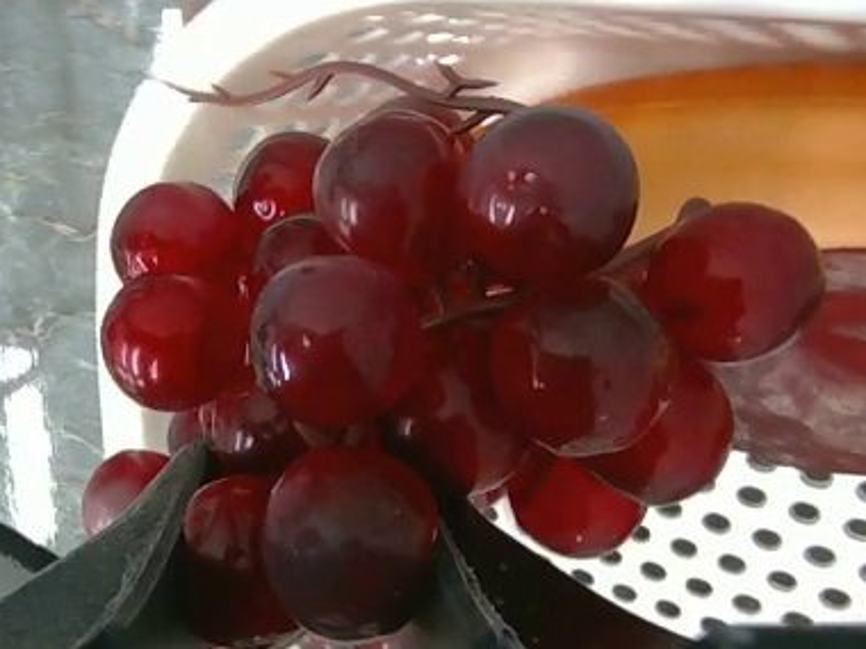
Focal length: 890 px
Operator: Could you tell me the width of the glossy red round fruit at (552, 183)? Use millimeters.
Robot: 24 mm
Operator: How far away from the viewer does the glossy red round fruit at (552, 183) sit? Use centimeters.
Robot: 11.6 cm
